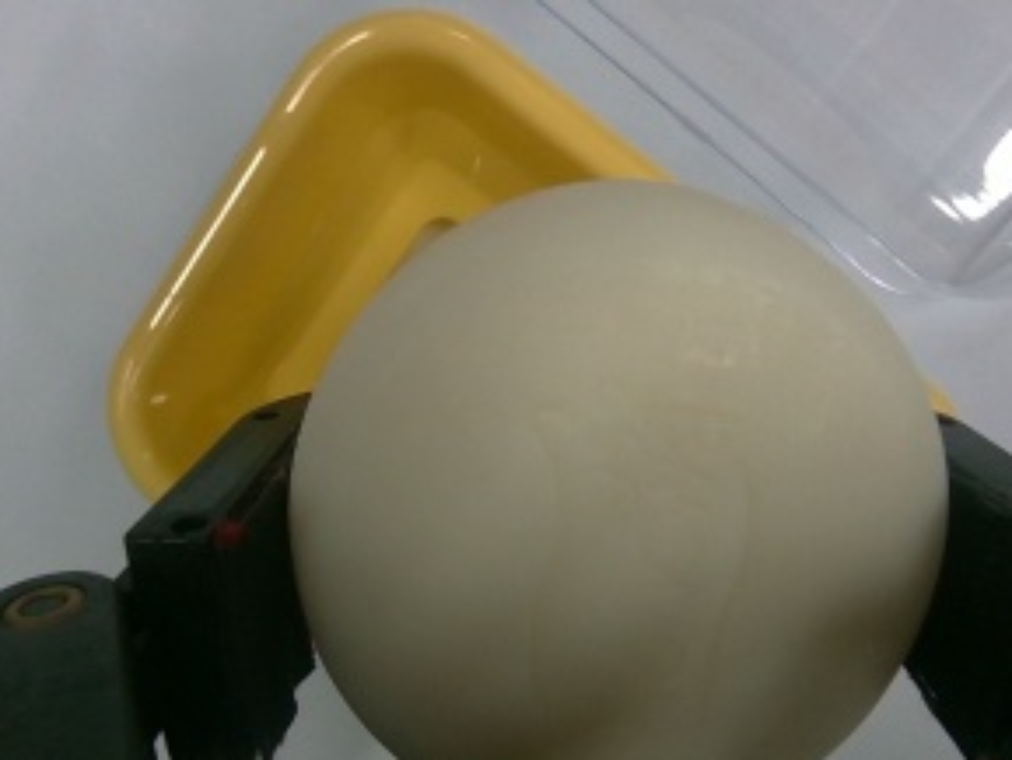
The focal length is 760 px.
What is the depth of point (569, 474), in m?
0.069
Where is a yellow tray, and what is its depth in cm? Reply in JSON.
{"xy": [414, 131], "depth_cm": 13.3}
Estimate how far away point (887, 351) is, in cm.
7.5
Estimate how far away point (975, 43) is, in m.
0.142
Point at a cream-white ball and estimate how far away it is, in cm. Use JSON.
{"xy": [618, 502], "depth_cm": 7.0}
